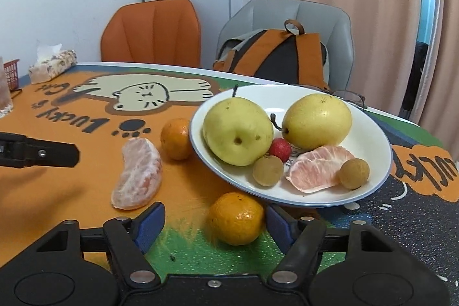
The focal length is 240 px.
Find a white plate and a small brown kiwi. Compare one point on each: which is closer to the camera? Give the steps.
White plate: pixel (368, 143), depth: about 21.9 cm
Small brown kiwi: pixel (267, 169), depth: about 19.8 cm
Compare the depths: 19.8 < 21.9
Closer: small brown kiwi
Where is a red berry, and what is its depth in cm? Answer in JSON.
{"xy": [280, 147], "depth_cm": 21.5}
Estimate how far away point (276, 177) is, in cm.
19.8
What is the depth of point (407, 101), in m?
1.16
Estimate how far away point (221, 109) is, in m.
0.20
